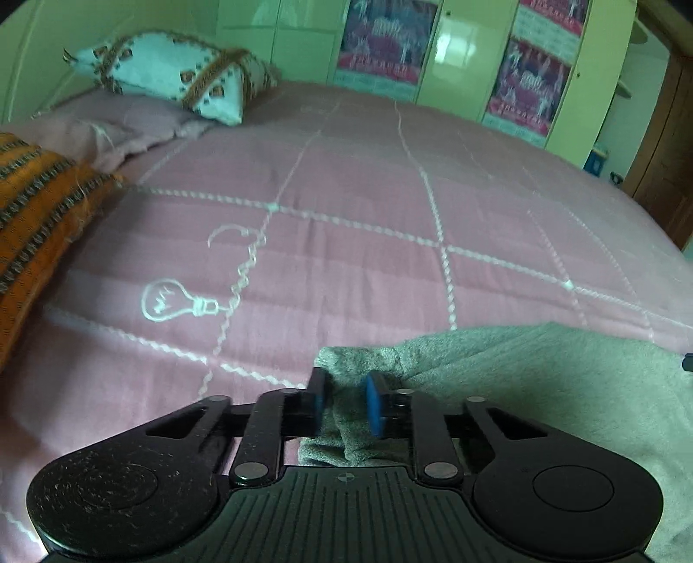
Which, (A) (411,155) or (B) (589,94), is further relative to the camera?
(B) (589,94)

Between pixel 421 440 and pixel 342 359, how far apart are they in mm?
90

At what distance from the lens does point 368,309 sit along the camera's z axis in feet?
0.72

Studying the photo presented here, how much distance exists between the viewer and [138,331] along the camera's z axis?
0.17 meters

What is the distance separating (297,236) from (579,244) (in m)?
0.39

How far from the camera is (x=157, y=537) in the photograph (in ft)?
0.12

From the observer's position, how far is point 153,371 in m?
0.16

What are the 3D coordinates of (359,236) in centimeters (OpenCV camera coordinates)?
(0.9, -5.2, 27.0)

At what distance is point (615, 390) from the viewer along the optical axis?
178mm

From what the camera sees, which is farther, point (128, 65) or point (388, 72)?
point (388, 72)

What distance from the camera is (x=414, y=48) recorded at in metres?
1.15

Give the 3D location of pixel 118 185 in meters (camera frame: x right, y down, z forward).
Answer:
(-0.216, -0.106, 0.236)

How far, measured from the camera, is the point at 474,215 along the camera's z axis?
0.34m

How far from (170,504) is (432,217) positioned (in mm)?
321

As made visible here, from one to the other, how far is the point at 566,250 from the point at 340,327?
0.33 meters

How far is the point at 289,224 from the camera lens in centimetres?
26.5

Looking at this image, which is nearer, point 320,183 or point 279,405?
point 279,405

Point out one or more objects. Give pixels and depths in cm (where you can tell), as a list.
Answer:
- white patterned pillow (173, 78): 37.1 cm
- orange striped cushion (39, 208)
- pink quilted bed (347, 243): 26.1 cm
- wooden door (667, 152)
